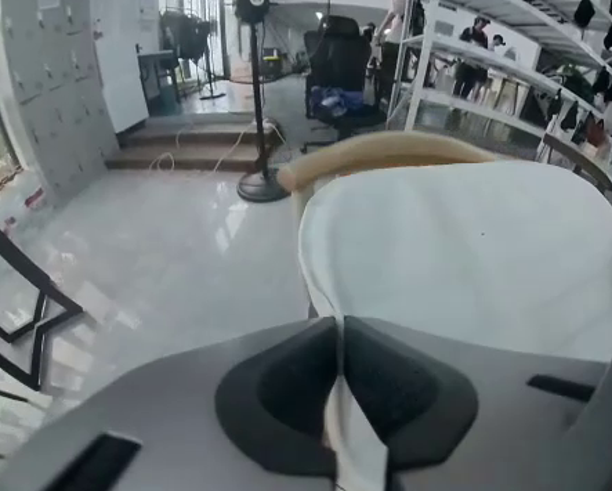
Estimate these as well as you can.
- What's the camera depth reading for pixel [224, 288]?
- ~0.98 m.
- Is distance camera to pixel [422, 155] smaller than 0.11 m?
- No.
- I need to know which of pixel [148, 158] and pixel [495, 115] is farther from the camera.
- Pixel [148, 158].
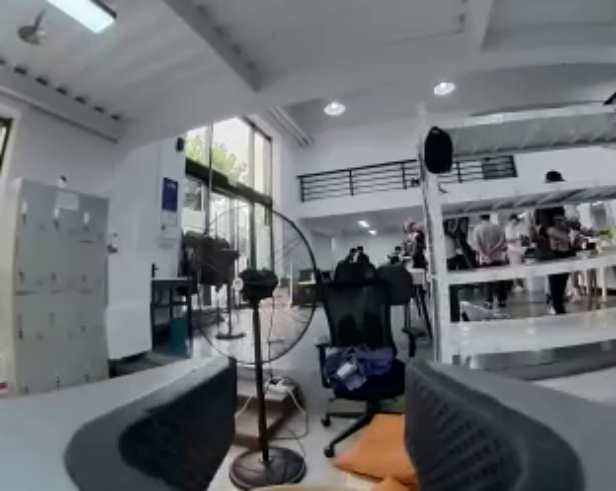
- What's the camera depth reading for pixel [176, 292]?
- ~4.21 m.
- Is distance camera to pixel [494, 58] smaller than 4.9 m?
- Yes.
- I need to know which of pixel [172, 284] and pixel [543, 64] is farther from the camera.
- Pixel [172, 284].
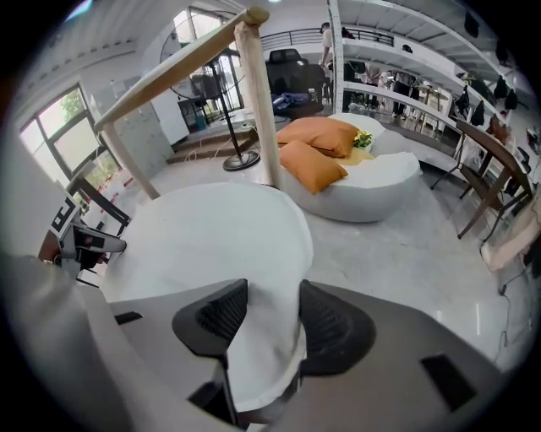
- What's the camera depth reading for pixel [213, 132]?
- ~2.05 m.
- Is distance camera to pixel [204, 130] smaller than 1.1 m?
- No.
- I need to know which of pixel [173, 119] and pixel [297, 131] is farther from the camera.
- Pixel [173, 119].
